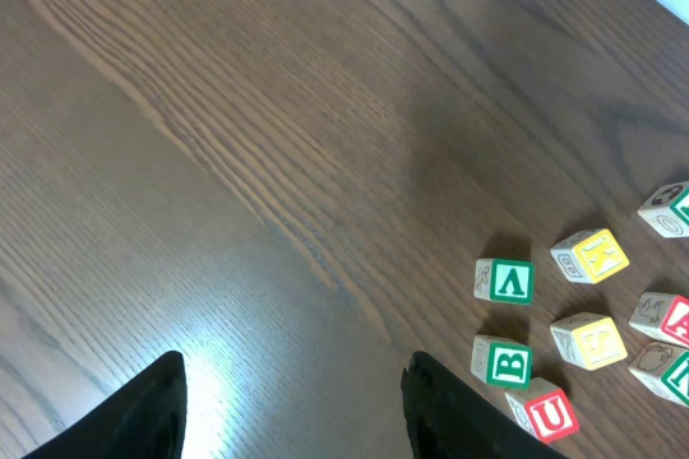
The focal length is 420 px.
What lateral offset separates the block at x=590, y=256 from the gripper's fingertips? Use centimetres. right 21.3
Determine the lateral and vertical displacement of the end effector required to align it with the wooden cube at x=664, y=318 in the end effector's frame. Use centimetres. right 26.2, down 11.0
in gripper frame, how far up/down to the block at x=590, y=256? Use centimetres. down 7.4
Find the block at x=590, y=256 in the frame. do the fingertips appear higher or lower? lower
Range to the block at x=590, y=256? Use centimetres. 29.3
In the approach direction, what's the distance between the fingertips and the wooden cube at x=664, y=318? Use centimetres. 16.2
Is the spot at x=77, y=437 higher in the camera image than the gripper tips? no
